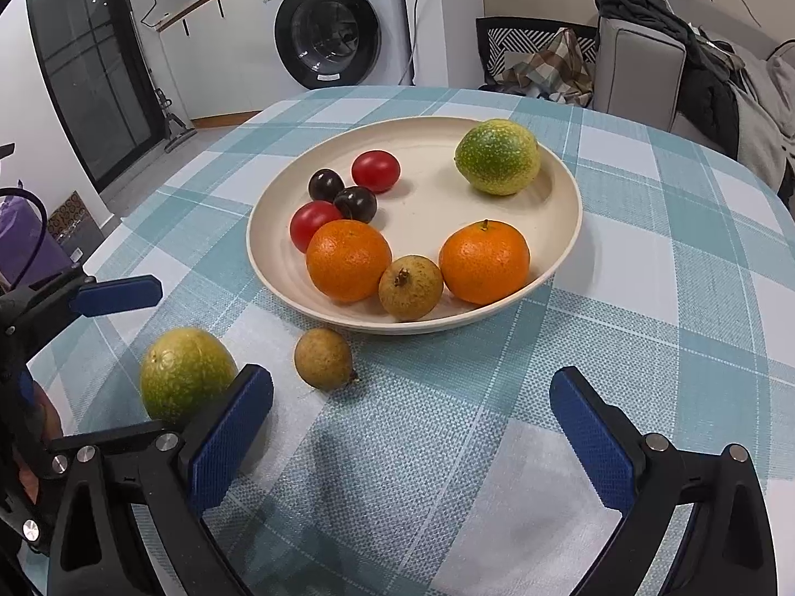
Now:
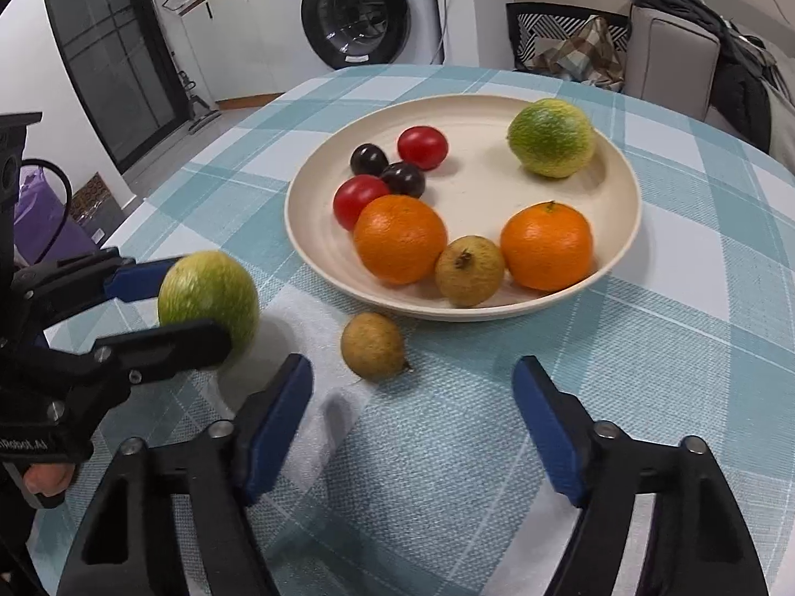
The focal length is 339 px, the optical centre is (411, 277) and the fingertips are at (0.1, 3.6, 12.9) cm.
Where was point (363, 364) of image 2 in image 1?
[313, 375]
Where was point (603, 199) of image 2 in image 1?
[548, 213]
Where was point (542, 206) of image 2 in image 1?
[479, 224]
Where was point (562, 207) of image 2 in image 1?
[497, 225]
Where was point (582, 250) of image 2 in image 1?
[514, 265]
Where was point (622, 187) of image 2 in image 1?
[565, 201]
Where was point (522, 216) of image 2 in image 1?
[458, 235]
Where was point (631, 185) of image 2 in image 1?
[574, 199]
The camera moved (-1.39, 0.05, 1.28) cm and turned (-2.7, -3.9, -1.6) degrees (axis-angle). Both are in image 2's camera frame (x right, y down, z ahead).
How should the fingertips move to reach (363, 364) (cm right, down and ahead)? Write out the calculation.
In image 1: (313, 375)
Lens distortion: too large to triangulate
Estimated depth ~ 11.6 cm
Right of the camera = (x - centre x) * depth / focal length = (363 - 411) * 11.6 / 339 = -1.6 cm
Down from the camera = (y - centre y) * depth / focal length = (364 - 277) * 11.6 / 339 = 3.0 cm
Offset = (right, down, depth) - fingertips = (-1.6, 3.0, 11.6) - (0.1, 3.6, 12.9) = (-1.7, -0.6, -1.3) cm
Is that point where the fingertips would close? yes
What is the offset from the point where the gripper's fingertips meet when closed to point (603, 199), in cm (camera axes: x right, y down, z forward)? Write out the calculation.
In image 1: (548, 213)
Lens distortion: too large to triangulate
Estimated depth ~ 16.4 cm
Right of the camera ~ 10.8 cm
Down from the camera ~ -4.4 cm
Offset = (right, down, depth) - fingertips = (10.8, -4.4, 16.4) - (0.1, 3.6, 12.9) = (10.7, -8.0, 3.5) cm
Is that point where the fingertips would close? no
